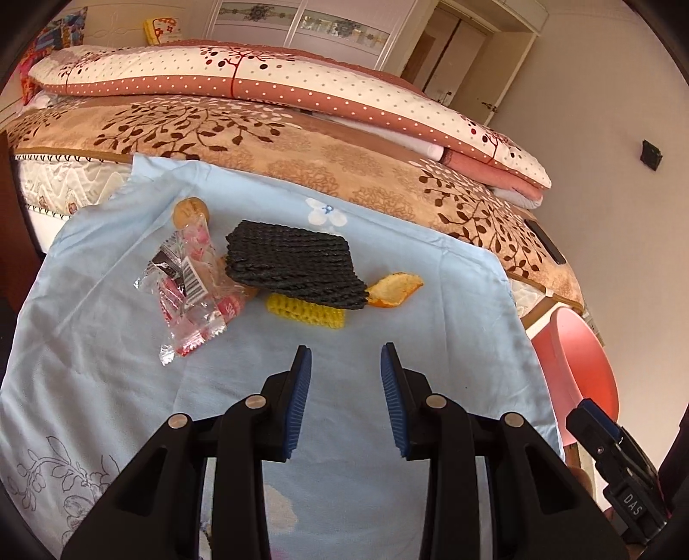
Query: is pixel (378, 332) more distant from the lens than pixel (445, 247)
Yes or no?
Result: no
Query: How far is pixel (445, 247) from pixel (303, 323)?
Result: around 22.0 cm
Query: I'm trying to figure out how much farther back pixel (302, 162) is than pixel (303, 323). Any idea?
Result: around 15.6 cm
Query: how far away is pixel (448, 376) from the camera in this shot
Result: around 20.6 cm
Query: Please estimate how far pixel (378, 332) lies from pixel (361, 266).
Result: around 7.3 cm
